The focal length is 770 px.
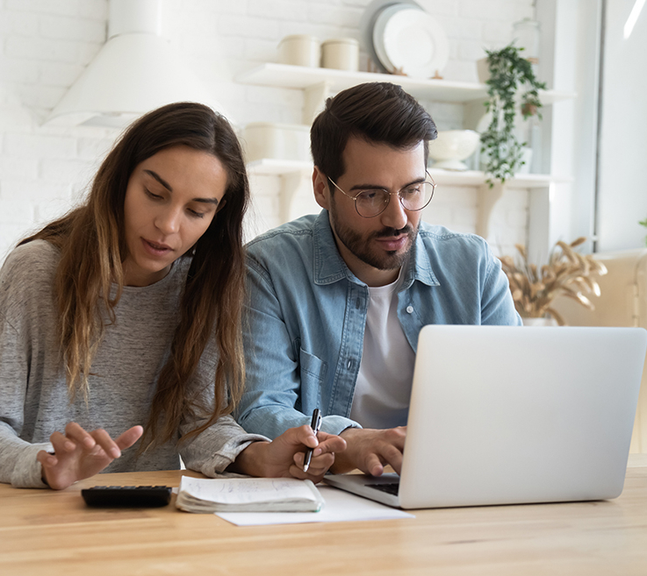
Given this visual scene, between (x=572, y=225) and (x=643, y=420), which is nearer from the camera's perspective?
(x=643, y=420)

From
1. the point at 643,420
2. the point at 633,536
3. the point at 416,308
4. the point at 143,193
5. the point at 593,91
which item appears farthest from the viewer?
the point at 593,91

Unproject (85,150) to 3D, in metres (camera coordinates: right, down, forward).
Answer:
(-0.89, -0.52, 2.89)

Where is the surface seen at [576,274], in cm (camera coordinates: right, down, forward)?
(97, -5, 296)

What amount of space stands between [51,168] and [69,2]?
2.03 feet

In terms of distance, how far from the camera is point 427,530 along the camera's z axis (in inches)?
34.2

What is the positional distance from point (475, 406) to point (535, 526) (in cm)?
15

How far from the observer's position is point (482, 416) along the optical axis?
3.11ft

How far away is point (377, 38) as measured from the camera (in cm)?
310

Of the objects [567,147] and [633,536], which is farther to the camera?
[567,147]

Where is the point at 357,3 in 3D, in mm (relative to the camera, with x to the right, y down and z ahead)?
(142, -1184, 3201)

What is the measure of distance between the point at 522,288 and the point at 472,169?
590 millimetres

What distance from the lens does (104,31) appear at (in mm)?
2904

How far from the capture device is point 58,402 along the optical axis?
1293 mm

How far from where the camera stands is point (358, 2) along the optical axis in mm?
3201

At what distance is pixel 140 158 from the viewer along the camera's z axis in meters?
1.32

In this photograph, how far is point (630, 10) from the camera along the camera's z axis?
3.34m

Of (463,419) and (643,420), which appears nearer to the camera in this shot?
(463,419)

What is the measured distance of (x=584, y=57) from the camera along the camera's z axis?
3463 mm

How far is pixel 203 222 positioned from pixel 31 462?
50 centimetres

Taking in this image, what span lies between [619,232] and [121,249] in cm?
265

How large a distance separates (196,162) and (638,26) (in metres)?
2.72

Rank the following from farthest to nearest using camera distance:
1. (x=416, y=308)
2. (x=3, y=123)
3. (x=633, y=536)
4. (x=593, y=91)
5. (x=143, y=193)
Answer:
(x=593, y=91) > (x=3, y=123) > (x=416, y=308) > (x=143, y=193) > (x=633, y=536)
